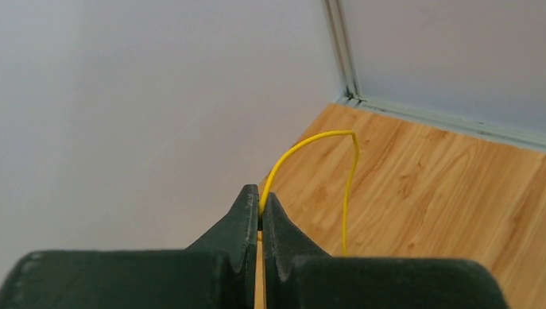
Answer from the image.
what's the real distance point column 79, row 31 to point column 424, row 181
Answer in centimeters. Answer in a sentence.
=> Going straight from point column 79, row 31 to point column 424, row 181 covers 59.5 centimeters.
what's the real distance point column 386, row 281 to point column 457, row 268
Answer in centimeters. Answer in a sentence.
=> Going straight from point column 386, row 281 to point column 457, row 268 covers 0.8 centimeters.
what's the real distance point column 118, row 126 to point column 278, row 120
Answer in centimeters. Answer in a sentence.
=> Going straight from point column 118, row 126 to point column 278, row 120 covers 34.6 centimeters.
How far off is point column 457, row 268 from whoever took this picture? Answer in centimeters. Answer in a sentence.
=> The distance from the camera to point column 457, row 268 is 3.5 centimeters.
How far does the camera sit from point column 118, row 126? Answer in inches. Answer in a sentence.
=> From the viewpoint of this photo, point column 118, row 126 is 19.5 inches away.
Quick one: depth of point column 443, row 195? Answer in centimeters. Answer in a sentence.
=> The depth of point column 443, row 195 is 59.8 centimeters.
